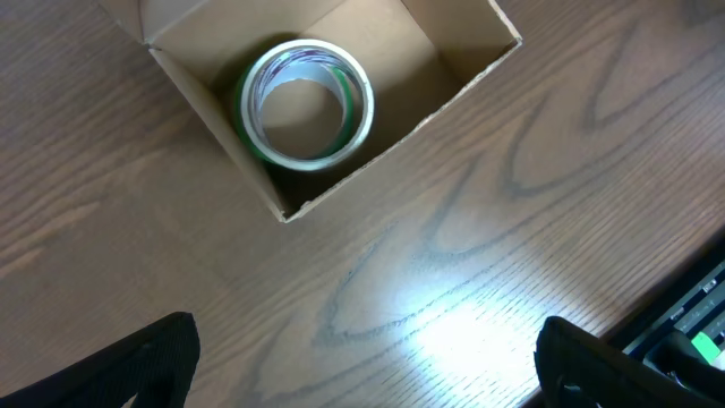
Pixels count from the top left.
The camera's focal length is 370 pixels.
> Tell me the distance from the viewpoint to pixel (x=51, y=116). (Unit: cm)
31.8
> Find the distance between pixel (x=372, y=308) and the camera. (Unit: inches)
12.9
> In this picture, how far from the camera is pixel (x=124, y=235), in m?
0.320
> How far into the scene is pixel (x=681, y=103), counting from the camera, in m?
0.338
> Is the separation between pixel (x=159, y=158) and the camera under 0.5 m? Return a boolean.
true
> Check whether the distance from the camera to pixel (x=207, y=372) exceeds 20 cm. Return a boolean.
true
